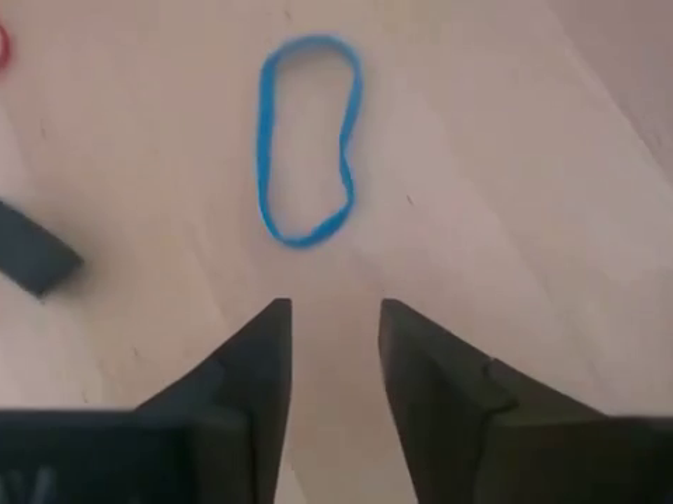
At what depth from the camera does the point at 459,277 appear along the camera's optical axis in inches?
5.64

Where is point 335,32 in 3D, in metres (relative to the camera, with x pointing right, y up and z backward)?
(0.000, 0.075, -0.156)

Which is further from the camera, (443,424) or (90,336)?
(90,336)

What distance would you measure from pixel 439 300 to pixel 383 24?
0.094 m

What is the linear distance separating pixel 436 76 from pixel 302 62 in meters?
0.045

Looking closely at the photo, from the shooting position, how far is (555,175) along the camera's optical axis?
14.4 cm

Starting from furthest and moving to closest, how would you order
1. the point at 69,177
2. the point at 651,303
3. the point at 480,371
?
the point at 69,177
the point at 651,303
the point at 480,371

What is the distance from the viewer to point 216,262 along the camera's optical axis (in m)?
0.151

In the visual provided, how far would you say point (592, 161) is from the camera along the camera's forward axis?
144 millimetres

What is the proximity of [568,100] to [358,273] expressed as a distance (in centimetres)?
8.4

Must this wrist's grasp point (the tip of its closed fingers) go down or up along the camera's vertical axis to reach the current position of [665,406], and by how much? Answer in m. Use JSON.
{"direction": "down", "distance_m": 0.025}

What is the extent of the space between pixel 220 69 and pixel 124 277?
8.2cm

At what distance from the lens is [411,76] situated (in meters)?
0.152

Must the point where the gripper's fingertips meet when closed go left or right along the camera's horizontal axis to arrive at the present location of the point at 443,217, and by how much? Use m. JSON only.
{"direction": "right", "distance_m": 0.033}

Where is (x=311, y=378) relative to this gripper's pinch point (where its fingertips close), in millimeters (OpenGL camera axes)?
(-8, -22, -34)

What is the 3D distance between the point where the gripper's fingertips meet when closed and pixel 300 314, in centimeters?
3.8

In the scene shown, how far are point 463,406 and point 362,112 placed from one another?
4.31 inches

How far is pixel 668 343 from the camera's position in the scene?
0.136 meters

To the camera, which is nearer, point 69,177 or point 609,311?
point 609,311

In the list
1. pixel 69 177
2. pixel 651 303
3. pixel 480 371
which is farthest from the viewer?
pixel 69 177

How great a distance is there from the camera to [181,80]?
0.160 m

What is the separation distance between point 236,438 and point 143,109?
5.70 inches

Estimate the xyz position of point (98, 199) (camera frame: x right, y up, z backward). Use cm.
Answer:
(-8.6, 1.9, -15.7)

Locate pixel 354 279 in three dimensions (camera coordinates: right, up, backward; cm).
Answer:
(0.5, -0.9, -14.6)

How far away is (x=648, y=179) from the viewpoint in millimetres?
142

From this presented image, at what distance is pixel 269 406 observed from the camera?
71mm

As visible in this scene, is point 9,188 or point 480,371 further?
point 9,188
